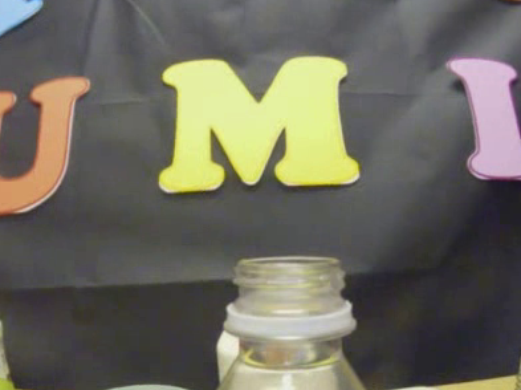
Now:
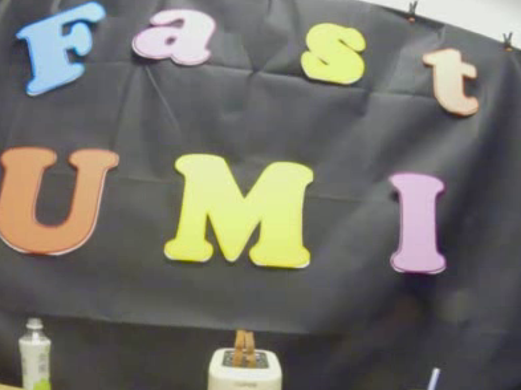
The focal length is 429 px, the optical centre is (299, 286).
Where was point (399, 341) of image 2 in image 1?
[492, 275]
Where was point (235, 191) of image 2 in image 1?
[245, 96]
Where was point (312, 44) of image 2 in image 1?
out of view
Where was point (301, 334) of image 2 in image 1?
[364, 273]
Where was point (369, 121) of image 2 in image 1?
[405, 6]
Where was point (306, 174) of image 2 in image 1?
[337, 68]
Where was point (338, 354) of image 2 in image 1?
[417, 298]
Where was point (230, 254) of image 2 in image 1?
[248, 175]
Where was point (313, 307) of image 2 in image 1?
[373, 234]
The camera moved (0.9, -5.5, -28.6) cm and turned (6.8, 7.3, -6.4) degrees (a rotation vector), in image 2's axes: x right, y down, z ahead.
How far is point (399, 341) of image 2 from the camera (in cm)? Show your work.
Same point in image 1: (492, 275)
Lens distortion: too large to triangulate
Depth ≈ 106.4 cm
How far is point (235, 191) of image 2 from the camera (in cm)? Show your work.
Same point in image 1: (245, 96)
Lens distortion: too large to triangulate
Depth ≈ 100.0 cm
